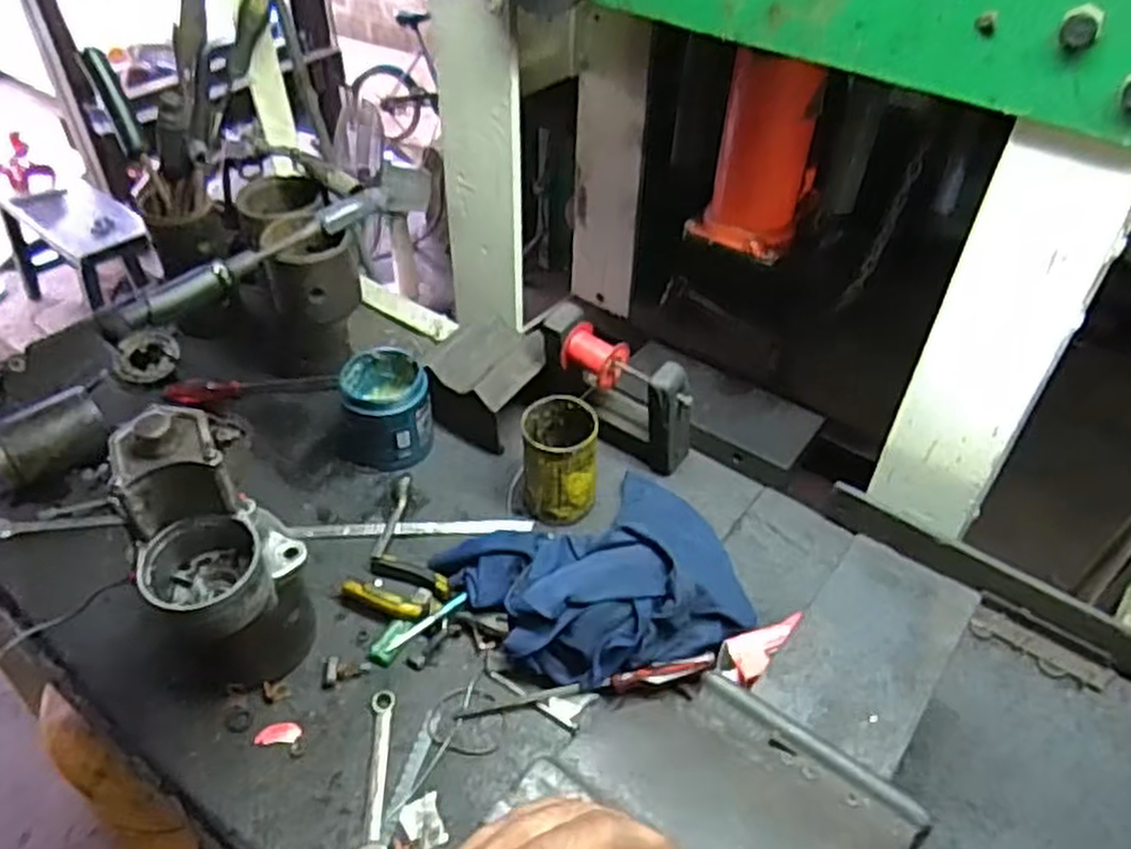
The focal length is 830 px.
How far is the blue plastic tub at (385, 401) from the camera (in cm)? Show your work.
Edge pixels: (385, 346), (385, 472)
Physical span ≈ 13.7 cm
Apparent span = 472 - 346 = 126 px
Depth = focal length · physical span / apparent span = 830 · 13.7 / 126 = 90.2 cm
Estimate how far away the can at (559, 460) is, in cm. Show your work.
Edge pixels: (561, 395), (561, 526)
Physical span ≈ 13.4 cm
Apparent span = 526 - 395 = 131 px
Depth = focal length · physical span / apparent span = 830 · 13.4 / 131 = 84.9 cm
